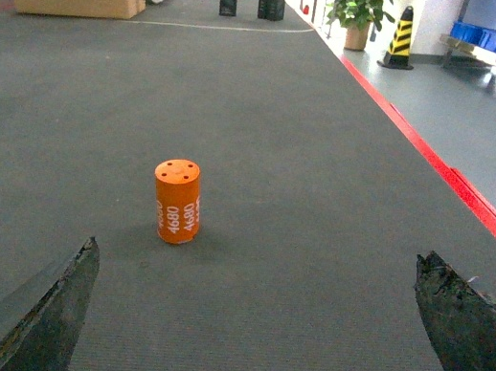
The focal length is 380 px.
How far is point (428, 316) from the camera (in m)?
0.093
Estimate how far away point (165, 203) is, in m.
0.369
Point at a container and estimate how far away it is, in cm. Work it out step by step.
Position in the image: (178, 176)
Edge pixels: (177, 160), (177, 244)
Span in pixels = 244 - 160 = 84 px
Physical span ≈ 8.5 cm
Depth = focal length · physical span / span in pixels = 380 · 8.5 / 84 = 38.5 cm
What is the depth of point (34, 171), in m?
0.497
